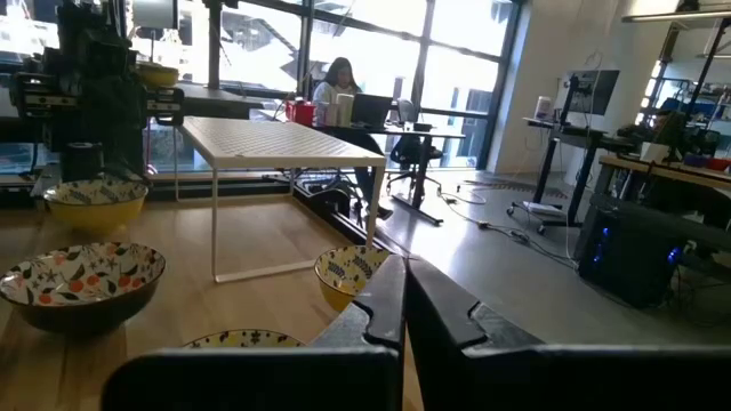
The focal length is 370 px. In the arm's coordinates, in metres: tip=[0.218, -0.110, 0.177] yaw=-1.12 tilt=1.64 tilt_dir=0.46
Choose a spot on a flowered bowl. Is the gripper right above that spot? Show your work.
Flowered bowl: at (234, 338)
Spot straight below the gripper: below the image
Error right in the image ≈ -0.101 m
Error up in the image ≈ 0.143 m
Image right, in the arm's axes = (cos(yaw), sin(yaw)) = (cos(-1.12), sin(-1.12)) = (0.436, -0.900)
Image up, in the arm's axes = (-sin(yaw), cos(yaw)) = (0.900, 0.436)
Move = error right × image right + error up × image up = -0.101 × (0.436, -0.900) + 0.143 × (0.900, 0.436) = (0.085, 0.153) m
Goal = tip + move = (0.218, -0.110) + (0.085, 0.153) = (0.303, 0.043) m
Length of the move = √(0.085² + 0.153²) = 0.175 m
Lined up (within 0.02 m)? 0.175 ≥ 0.02, so no
